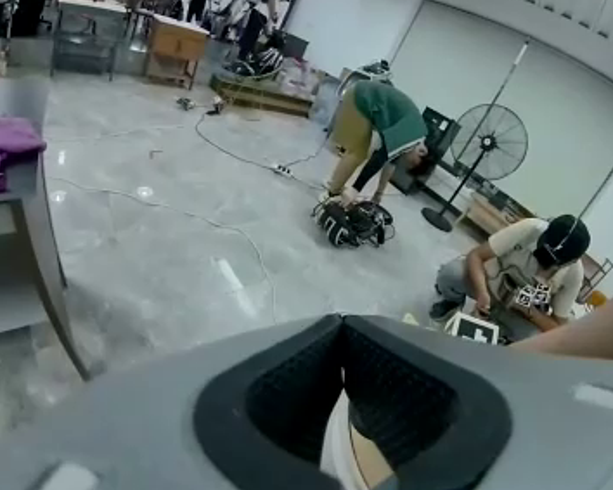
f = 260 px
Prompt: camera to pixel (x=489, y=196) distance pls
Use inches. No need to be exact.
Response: 119in

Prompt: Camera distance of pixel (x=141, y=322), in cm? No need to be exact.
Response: 95cm

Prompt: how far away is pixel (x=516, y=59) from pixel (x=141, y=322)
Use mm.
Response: 4392mm

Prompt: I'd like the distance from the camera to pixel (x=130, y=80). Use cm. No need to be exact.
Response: 244cm

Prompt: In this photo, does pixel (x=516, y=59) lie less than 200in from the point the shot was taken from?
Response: yes

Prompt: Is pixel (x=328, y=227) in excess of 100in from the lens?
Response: no

